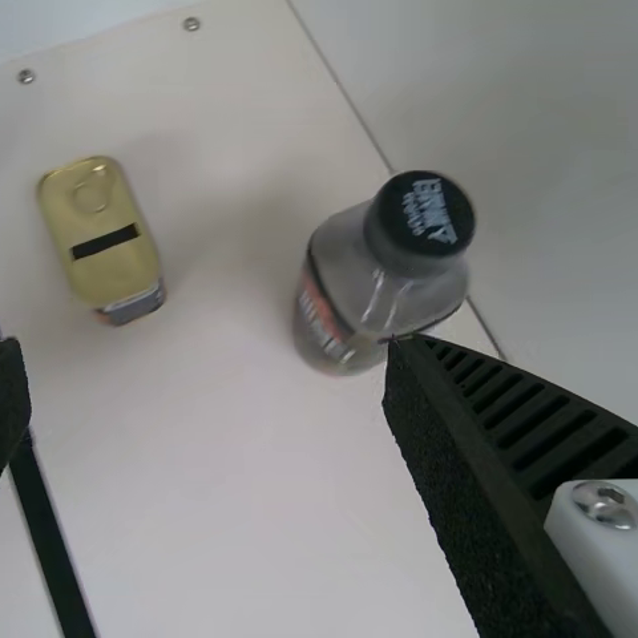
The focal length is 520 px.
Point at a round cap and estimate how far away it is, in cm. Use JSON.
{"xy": [422, 213], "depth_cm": 18.7}
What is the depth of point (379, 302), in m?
0.218
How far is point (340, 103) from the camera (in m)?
0.406
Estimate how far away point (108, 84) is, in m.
0.404
